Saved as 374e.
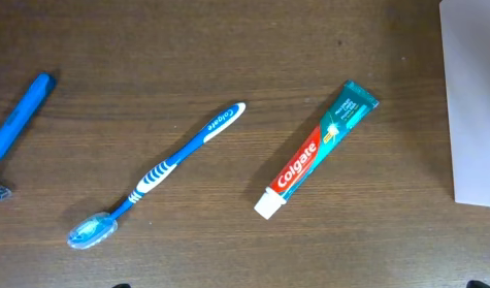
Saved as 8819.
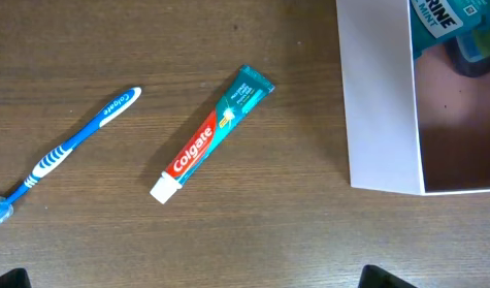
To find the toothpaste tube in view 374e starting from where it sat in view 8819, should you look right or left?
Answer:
Right.
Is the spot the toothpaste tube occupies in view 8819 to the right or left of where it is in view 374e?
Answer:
Left.
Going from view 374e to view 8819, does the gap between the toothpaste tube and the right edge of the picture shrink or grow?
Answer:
Grow.
